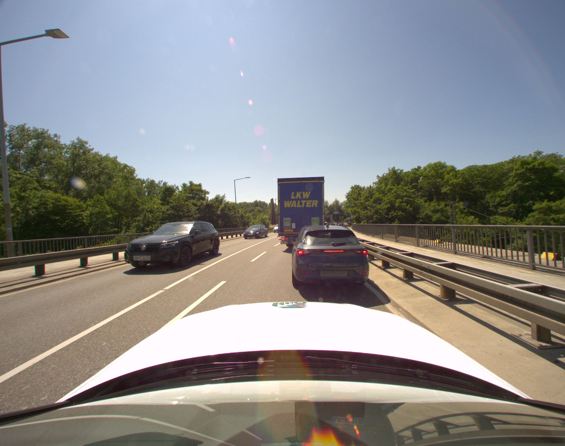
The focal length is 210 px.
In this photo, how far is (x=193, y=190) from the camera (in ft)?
109

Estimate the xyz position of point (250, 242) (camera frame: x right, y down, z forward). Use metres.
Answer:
(-3.01, 1.73, 17.44)

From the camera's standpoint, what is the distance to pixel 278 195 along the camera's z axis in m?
11.9

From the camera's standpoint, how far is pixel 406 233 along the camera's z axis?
1059cm

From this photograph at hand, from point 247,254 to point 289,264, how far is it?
12.1ft

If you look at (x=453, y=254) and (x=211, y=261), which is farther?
(x=211, y=261)

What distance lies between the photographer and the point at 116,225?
3586cm

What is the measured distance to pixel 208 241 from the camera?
9623 mm

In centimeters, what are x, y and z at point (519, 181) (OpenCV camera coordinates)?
(5027, -864, 4564)

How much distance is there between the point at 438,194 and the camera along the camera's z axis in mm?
59424

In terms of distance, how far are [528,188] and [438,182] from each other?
17.0 m

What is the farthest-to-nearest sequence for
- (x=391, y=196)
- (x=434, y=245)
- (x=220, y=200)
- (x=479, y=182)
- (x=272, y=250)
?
(x=479, y=182) → (x=391, y=196) → (x=220, y=200) → (x=272, y=250) → (x=434, y=245)

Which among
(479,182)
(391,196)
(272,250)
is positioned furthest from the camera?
(479,182)

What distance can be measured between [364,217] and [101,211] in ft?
159

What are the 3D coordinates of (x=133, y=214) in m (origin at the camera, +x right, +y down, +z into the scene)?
(-28.95, -1.33, 40.16)

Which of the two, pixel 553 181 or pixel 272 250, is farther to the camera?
pixel 553 181

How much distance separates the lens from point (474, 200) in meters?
60.7

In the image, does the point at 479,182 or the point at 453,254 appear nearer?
the point at 453,254

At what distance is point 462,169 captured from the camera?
6053 centimetres

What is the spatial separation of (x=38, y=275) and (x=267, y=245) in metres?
10.4

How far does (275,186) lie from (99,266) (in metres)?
8.26

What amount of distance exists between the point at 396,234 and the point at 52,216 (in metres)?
46.2

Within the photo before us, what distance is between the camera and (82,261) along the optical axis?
7.65 m
